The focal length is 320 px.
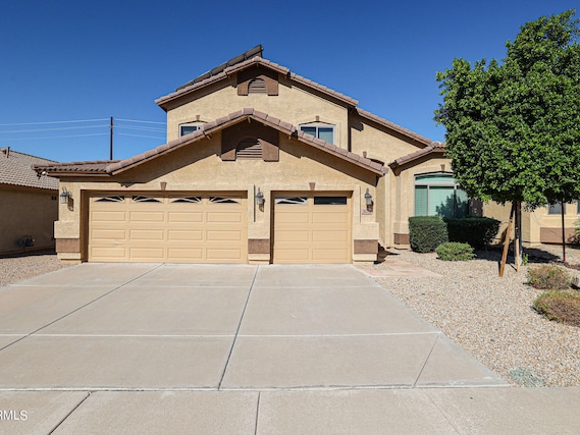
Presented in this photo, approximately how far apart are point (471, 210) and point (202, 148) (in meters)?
12.7

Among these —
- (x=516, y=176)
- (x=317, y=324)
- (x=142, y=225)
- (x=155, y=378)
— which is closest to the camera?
(x=155, y=378)

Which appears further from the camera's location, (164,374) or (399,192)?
(399,192)

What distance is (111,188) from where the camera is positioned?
1062 cm

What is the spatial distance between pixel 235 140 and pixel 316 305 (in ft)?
21.2

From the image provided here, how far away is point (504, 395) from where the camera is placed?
3.52 meters

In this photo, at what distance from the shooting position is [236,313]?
6.03 meters

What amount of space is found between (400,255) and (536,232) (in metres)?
7.37

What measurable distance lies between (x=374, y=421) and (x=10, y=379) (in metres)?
4.07

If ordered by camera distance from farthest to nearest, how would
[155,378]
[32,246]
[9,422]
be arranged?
[32,246]
[155,378]
[9,422]

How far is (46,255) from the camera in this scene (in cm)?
1313

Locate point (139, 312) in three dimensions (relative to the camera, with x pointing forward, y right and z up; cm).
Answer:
(600, -288, -180)

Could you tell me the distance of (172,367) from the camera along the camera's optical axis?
13.0 ft

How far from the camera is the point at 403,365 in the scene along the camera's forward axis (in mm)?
4127

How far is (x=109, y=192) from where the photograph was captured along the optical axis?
10.7 metres

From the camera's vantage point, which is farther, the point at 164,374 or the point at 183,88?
the point at 183,88

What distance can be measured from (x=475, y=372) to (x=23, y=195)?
17894 millimetres

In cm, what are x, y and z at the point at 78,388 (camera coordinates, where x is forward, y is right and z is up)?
(347, -234, -189)

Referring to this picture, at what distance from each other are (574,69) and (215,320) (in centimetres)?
1126

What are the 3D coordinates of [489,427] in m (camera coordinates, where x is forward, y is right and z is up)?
(3.00, 1.83, -1.92)

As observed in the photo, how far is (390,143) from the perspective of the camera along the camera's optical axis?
16.2m

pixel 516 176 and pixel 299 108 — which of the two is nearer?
pixel 516 176

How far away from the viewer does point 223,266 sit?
1051 cm
